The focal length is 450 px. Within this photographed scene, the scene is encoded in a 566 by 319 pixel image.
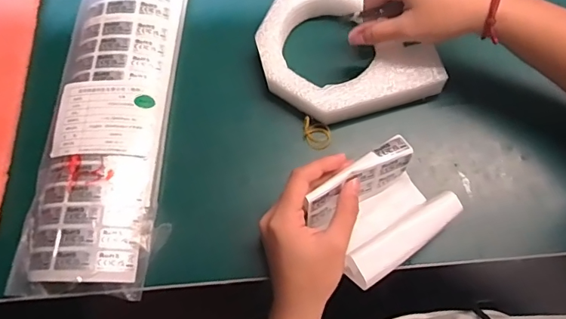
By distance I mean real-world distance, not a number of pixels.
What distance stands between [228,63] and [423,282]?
38.5 cm

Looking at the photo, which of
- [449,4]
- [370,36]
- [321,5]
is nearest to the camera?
[449,4]

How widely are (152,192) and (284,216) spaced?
0.488ft

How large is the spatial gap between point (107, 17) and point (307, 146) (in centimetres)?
24.6

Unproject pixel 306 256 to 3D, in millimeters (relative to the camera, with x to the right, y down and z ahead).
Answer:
(19, 74, 350)

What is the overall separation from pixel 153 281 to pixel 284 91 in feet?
0.68

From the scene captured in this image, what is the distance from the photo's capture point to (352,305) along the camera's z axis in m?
0.63

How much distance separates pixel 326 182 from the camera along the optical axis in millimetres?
363

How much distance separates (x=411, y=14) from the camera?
372 mm

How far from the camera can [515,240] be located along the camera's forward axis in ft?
1.31

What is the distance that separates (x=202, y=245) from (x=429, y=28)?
0.929ft

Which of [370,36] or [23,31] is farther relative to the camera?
[23,31]

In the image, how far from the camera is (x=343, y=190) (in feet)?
1.19

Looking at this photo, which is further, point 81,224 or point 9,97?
point 9,97

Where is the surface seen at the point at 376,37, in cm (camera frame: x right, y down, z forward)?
(8.4, -11.0, 39.4)

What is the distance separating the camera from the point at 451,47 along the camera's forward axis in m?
0.46

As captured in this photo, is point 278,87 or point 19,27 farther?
point 19,27

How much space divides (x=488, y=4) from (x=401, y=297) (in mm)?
409

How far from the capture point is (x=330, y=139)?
1.444 feet

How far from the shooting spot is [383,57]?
424 mm

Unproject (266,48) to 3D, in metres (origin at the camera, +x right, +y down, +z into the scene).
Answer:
(-0.015, -0.108, 0.432)

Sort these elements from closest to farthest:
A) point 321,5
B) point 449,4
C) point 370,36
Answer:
point 449,4 < point 370,36 < point 321,5

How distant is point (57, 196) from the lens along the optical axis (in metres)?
0.42
